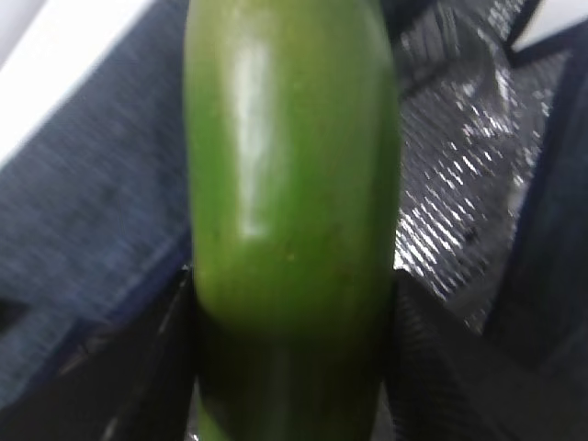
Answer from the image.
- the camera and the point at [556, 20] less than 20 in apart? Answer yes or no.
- yes
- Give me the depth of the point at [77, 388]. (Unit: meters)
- Looks like 0.068 m.
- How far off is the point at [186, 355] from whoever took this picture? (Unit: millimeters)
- The point at [186, 355] sits about 96 mm away.
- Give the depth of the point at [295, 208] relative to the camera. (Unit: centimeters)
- Around 8.2 cm.
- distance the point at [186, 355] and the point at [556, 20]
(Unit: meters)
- Approximately 0.262 m.
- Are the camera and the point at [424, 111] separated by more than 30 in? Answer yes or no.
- no
